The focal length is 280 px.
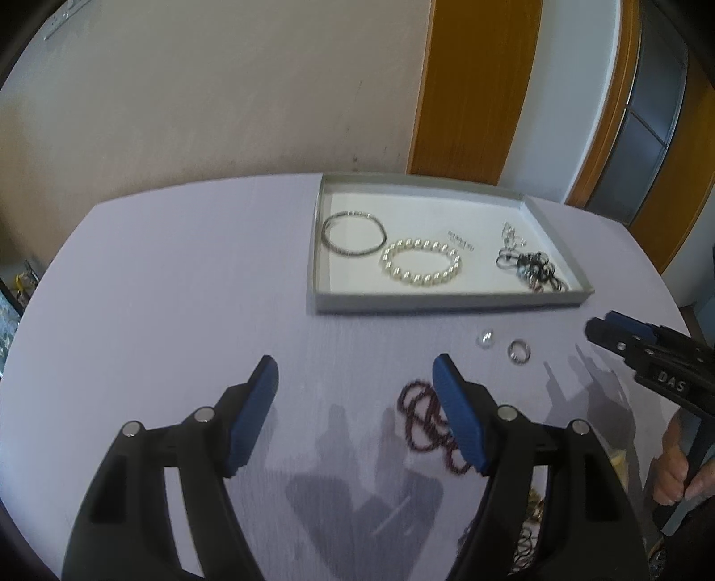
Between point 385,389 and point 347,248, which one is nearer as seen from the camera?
point 385,389

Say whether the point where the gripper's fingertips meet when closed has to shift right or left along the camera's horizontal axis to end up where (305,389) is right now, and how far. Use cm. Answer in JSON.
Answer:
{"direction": "left", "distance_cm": 3.6}

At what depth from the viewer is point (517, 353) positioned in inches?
8.07

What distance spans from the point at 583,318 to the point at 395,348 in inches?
9.10

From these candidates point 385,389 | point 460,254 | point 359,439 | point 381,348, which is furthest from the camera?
point 460,254

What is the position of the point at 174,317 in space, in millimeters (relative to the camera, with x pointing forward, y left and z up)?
(207, 163, -23)

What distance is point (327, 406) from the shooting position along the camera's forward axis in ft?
0.57

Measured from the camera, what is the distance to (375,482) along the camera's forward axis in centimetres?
14.2

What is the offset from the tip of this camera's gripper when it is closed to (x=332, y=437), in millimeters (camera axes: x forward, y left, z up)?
(29, 15, -59)

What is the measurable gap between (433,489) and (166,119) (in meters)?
0.55

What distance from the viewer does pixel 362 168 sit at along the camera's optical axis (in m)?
0.41

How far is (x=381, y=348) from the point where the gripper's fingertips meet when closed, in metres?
0.08

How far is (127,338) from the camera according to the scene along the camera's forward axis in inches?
7.35

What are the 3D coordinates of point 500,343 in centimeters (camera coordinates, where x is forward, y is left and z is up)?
(21.2, -12.4, -4.4)

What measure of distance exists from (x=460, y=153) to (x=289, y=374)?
0.39 meters

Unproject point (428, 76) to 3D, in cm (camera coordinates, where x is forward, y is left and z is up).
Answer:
(27.6, -9.6, 29.0)

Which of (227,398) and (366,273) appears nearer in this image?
(227,398)

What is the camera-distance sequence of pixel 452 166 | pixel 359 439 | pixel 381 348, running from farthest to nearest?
pixel 452 166
pixel 381 348
pixel 359 439

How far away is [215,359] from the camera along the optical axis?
0.614 ft

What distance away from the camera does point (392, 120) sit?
344mm

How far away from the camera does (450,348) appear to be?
0.21m

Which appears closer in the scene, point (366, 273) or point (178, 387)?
point (178, 387)

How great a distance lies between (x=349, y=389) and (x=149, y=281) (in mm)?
234

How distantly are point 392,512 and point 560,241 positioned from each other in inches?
13.75

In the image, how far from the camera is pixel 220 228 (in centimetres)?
28.7

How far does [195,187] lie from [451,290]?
38.8 centimetres

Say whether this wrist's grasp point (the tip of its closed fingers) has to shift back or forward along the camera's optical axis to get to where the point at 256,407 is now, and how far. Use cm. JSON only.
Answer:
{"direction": "back", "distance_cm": 4.5}
